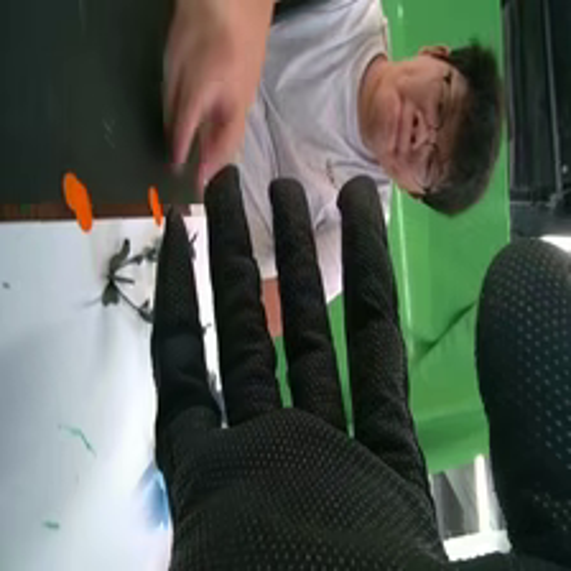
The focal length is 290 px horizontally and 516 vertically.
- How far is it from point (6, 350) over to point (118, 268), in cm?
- ~7.7 centimetres.
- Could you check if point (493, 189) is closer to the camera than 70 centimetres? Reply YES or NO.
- NO.
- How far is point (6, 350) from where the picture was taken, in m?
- ~0.129 metres.
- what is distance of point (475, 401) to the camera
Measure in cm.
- ~132.9 centimetres.
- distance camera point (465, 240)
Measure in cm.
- ~135.8 centimetres.
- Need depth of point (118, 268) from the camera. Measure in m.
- ~0.202 metres.
